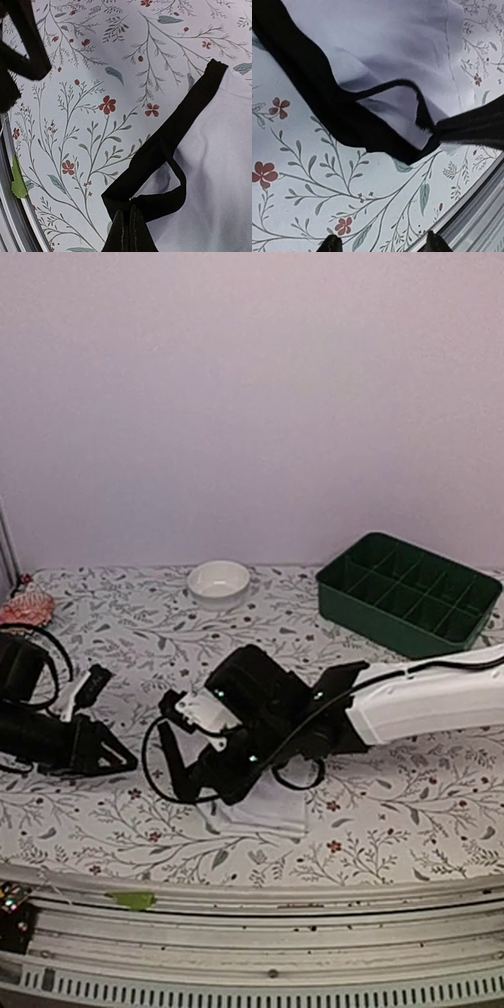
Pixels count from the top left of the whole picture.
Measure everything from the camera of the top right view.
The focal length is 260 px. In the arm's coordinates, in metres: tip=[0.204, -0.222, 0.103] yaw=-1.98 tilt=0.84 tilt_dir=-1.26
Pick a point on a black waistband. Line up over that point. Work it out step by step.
Black waistband: pixel (306, 69)
Spot straight below the gripper: (295, 196)
Error right in the image ≈ 0.002 m
Error up in the image ≈ 0.087 m
Image right, in the arm's axes = (cos(yaw), sin(yaw)) = (cos(-1.98), sin(-1.98)) = (-0.398, -0.917)
Image up, in the arm's axes = (-sin(yaw), cos(yaw)) = (0.917, -0.398)
Move = error right · image right + error up · image up = 0.002 · (-0.398, -0.917) + 0.087 · (0.917, -0.398) = (0.079, -0.036) m
Goal = tip + move = (0.204, -0.222) + (0.079, -0.036) = (0.283, -0.258) m
Length of the move = √(0.079² + (-0.036)²) = 0.087 m
Already lined up (within 0.02 m)? 0.087 ≥ 0.02, so no
